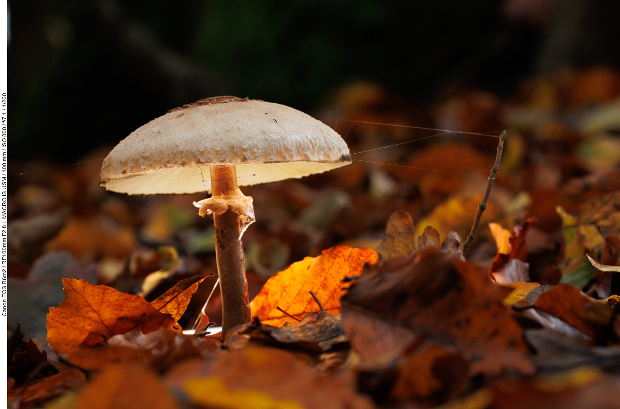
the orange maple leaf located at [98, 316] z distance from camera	25.8 centimetres
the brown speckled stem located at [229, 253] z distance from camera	28.8 centimetres
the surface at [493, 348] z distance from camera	20.7 centimetres
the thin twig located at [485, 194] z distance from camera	26.4 centimetres
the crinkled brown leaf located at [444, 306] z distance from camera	21.6 centimetres
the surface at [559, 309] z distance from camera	23.4 centimetres
